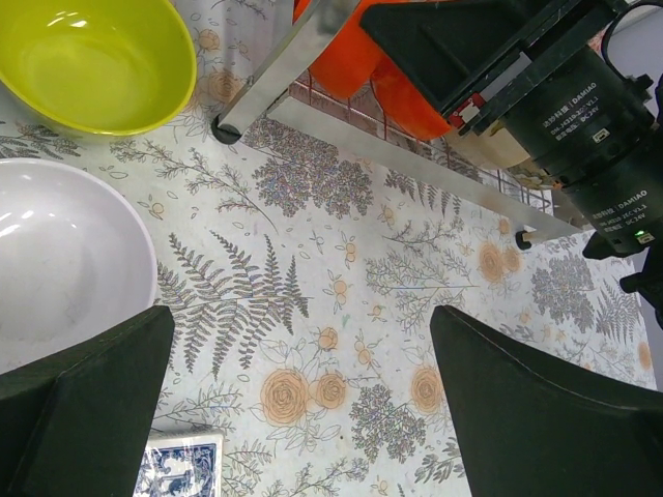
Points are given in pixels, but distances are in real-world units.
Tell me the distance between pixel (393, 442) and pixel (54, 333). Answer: 26.7 cm
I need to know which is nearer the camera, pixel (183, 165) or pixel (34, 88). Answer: Pixel (34, 88)
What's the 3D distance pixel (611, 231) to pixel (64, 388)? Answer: 27.2 cm
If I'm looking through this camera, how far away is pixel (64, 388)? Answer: 8.0 cm
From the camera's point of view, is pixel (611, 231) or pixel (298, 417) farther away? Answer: Pixel (298, 417)
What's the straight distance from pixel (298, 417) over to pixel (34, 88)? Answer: 27.4 cm
